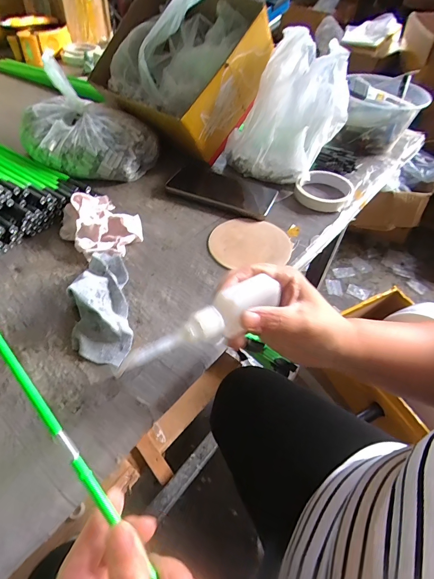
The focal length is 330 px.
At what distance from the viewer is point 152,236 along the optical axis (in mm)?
444

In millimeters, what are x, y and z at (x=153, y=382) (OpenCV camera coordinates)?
(-59, 86, 306)

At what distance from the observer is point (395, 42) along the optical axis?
4.353 feet

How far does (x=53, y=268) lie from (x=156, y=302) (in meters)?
0.135

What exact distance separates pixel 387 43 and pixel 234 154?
127.8cm

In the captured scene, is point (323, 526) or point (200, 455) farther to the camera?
point (200, 455)

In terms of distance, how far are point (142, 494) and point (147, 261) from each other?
83.0 cm

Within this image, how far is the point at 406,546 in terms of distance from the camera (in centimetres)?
20.0

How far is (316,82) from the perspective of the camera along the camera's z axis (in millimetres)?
495

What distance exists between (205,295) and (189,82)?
13.29 inches

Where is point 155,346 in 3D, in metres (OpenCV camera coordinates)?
(-0.040, 0.037, 0.214)

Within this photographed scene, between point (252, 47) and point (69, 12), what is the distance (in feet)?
2.155

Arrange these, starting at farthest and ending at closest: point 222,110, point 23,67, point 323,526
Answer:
1. point 23,67
2. point 222,110
3. point 323,526

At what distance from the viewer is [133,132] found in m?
0.506

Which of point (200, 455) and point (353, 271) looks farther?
point (353, 271)

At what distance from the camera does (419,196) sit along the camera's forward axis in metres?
1.303

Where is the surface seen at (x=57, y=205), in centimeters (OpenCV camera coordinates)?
(-20.9, -11.1, 43.7)

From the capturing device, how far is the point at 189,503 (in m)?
0.928

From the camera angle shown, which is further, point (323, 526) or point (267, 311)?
point (323, 526)

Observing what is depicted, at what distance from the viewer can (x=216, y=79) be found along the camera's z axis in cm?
45.1

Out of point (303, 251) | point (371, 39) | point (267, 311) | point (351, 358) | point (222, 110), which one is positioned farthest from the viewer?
point (371, 39)

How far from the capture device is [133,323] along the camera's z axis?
34.9cm

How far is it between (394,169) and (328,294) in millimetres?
840
